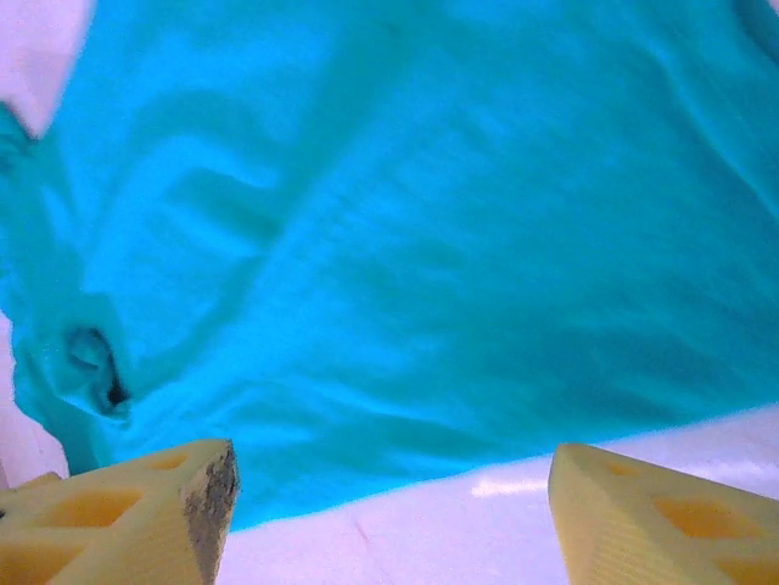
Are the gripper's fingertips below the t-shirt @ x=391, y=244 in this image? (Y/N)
Y
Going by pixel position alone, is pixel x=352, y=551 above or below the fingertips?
below
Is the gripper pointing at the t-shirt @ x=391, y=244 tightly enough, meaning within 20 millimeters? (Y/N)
Y
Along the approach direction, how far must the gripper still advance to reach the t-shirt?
94 millimeters
